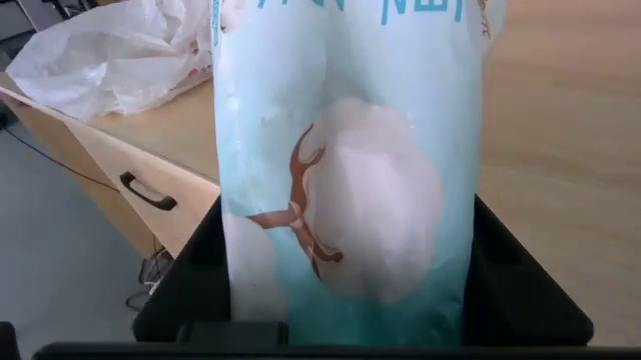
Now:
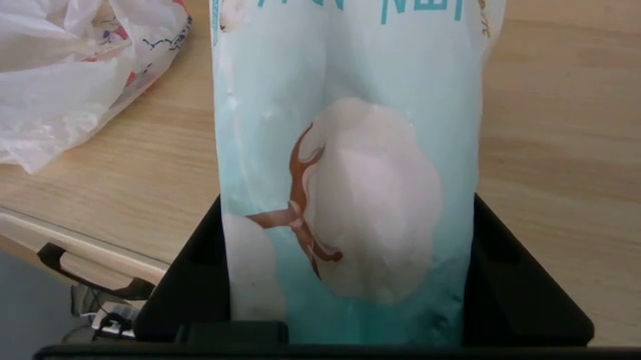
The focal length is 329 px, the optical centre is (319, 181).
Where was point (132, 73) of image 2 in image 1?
[194, 69]
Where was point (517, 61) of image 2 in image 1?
hidden
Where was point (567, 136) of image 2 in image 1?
hidden
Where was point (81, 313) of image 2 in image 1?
[145, 281]
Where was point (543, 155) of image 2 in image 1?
hidden
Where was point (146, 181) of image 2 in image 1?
[182, 127]
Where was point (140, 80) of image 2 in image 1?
[200, 75]
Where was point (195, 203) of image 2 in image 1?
[202, 139]
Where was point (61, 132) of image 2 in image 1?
[147, 95]
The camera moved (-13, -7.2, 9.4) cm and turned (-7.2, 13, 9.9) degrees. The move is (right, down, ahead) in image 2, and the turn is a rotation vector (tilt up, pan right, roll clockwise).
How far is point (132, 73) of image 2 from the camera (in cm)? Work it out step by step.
In image 1: (194, 69)
Lens distortion: small
Corrected for the turn = (194, 69) rotated by (7.2, -13, -9.9) degrees = (63, 37)
Parallax in x = 63 - 132 = -69 px
Pixels from centre = 63 - 319 = -256 px
Depth = (focal length · move right - pixels from centre · move ahead) / parallax = (329 · (-13) - (-256) · 9.4) / (-69) = (-4277 - (-2406.4)) / (-69) = -1870.6 / (-69) = 27.1 cm
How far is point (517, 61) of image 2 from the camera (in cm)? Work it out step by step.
In image 1: hidden, so can't triangulate
Estimated depth ≈ 24.2 cm
